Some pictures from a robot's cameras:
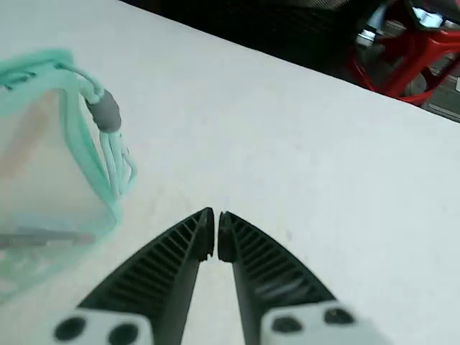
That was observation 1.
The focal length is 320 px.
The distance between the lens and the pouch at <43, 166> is 0.33m.
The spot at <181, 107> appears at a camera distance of 0.38m.
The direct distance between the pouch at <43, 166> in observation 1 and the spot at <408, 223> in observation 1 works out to 0.40m.
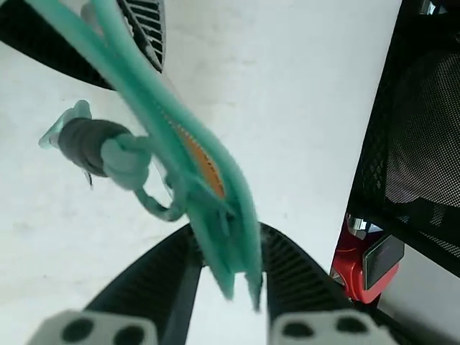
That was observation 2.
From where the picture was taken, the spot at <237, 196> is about 0.11m away.
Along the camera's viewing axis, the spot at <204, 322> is 0.41m out.
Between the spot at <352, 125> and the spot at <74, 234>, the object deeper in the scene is the spot at <352, 125>.
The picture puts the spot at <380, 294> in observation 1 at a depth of 0.34m.
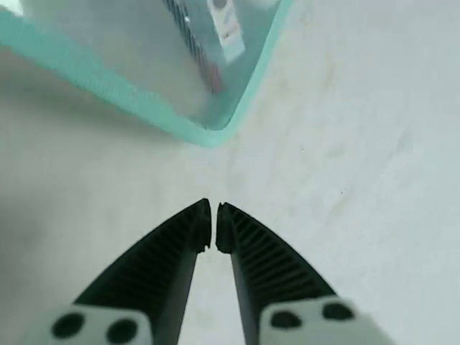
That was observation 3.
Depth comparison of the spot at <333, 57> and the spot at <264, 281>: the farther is the spot at <333, 57>.
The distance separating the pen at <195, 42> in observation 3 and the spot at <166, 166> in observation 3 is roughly 0.08m.
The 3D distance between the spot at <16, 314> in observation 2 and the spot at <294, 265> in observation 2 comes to 0.29m.
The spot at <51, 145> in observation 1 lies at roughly 0.34m from the camera.
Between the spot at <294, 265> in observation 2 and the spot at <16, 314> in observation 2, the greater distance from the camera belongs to the spot at <16, 314> in observation 2.
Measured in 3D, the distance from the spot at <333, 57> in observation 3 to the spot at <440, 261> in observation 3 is 0.17m.
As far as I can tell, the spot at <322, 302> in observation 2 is 0.09m from the camera.
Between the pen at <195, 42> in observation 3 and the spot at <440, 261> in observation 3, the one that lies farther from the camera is the spot at <440, 261> in observation 3.
